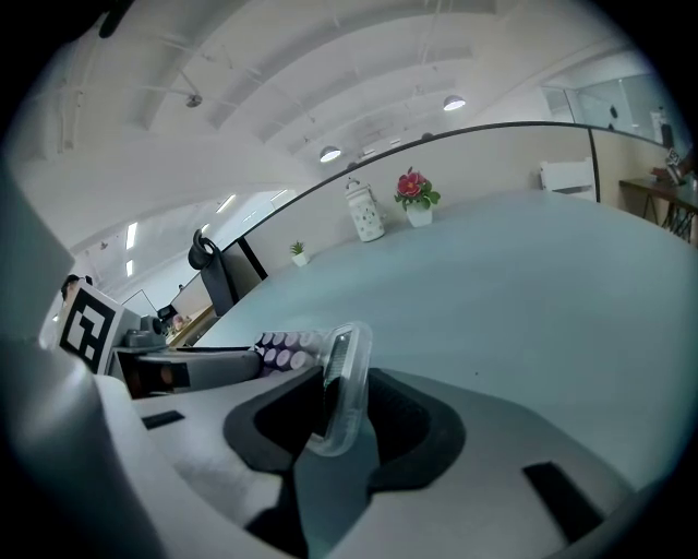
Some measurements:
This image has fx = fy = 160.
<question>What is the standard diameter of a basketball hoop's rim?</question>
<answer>18 inches (about 46 cm)</answer>
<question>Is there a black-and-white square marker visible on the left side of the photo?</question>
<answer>Yes, a black-and-white square marker is visible on the left side.</answer>
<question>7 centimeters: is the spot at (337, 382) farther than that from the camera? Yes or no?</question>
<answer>yes</answer>
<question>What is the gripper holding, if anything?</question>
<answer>The gripper is holding a clear, translucent plastic object with rounded ends.</answer>
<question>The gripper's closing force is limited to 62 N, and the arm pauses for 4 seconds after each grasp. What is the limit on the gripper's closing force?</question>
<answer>The gripper's closing force is limited to 62 N.</answer>
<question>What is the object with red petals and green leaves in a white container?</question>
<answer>It is a potted flower.</answer>
